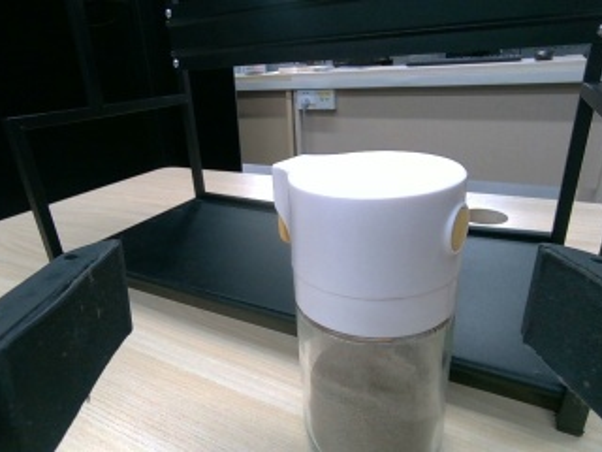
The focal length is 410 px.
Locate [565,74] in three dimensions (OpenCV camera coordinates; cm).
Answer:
(89.6, -51.5, 141.6)

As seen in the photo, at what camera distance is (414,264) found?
0.420ft

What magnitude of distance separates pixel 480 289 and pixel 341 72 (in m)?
1.591

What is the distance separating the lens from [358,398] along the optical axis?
150 millimetres

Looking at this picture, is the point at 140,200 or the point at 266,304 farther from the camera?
the point at 140,200

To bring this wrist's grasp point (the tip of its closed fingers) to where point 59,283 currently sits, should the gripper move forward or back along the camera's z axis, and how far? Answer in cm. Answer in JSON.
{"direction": "back", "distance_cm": 4.3}

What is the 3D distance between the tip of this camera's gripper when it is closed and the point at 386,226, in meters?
0.023

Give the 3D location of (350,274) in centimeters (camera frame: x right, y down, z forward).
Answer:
(1.6, 1.5, 13.0)

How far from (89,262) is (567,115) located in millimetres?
1737

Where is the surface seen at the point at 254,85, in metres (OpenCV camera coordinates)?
(-0.204, -0.616, 1.792)

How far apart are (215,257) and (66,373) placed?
11.42 inches

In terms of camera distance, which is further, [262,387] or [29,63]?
[29,63]

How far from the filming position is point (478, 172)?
5.482ft

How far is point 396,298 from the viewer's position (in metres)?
0.132

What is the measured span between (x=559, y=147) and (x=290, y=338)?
1588 millimetres

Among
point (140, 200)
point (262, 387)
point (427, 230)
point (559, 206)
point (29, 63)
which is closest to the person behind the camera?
point (427, 230)

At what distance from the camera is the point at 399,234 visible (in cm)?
12.2

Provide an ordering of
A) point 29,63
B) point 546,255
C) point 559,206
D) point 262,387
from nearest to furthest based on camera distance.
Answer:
point 546,255 < point 262,387 < point 559,206 < point 29,63

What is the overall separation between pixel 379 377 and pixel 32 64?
4.925ft

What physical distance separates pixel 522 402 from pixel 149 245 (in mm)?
318

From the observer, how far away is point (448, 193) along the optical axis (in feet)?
0.404

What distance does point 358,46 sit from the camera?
34.9cm

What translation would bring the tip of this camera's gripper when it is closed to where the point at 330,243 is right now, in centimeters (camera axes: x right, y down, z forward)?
(0.4, -0.1, 1.6)

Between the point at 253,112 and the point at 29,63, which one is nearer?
the point at 29,63

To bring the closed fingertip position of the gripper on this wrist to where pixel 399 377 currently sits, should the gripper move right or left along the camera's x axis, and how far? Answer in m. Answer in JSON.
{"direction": "right", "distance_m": 0.030}

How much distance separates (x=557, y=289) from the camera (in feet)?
0.270

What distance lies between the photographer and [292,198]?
0.135 m
